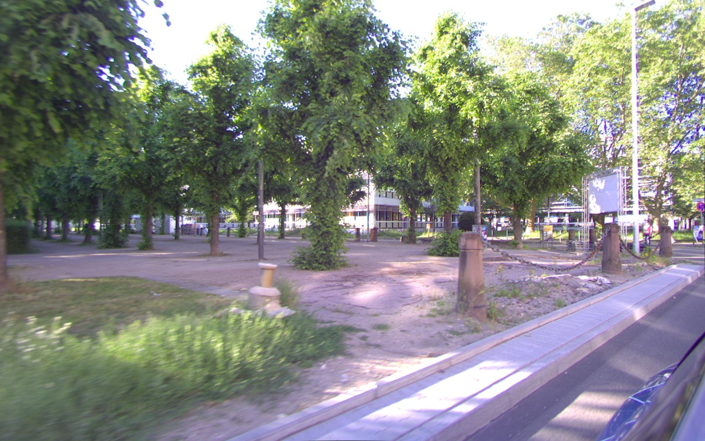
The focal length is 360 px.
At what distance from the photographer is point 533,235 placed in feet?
118

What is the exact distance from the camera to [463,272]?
8.89m

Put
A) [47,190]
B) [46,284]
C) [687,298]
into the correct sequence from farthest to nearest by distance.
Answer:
[47,190] > [46,284] > [687,298]

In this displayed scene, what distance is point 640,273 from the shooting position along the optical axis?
897 cm

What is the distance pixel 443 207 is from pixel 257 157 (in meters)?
7.86

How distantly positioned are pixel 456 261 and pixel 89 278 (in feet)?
33.1

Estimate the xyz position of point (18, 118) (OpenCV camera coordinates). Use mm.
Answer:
(-5225, -1497, 5776)

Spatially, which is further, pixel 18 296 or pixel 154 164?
pixel 154 164

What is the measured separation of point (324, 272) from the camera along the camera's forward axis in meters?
9.78

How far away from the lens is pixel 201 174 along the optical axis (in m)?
15.0

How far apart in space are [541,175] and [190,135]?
1633cm

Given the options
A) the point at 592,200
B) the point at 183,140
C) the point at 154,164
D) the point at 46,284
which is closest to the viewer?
the point at 46,284

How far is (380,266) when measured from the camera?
10688 mm

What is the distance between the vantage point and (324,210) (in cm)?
1080

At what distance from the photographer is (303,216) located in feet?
35.8

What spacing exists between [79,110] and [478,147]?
13276mm

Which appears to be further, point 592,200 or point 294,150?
point 592,200

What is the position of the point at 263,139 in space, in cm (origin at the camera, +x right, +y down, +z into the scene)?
(-262, -227, 1124)

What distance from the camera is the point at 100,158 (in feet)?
63.5

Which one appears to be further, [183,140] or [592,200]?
[592,200]

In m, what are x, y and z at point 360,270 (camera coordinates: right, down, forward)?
(0.34, 1.42, 9.88)

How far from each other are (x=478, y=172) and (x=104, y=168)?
18585mm

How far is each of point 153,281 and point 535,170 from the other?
59.8 ft
